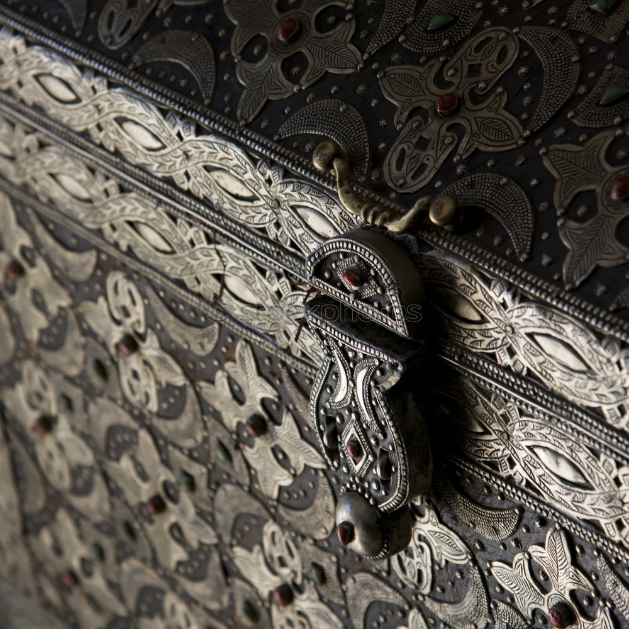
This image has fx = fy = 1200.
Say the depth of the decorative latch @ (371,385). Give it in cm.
39.1
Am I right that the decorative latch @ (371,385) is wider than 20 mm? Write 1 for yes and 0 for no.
1
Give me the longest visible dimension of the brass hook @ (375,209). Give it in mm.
48
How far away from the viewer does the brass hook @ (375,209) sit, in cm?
37.5
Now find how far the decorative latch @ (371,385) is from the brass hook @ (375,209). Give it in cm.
5.8
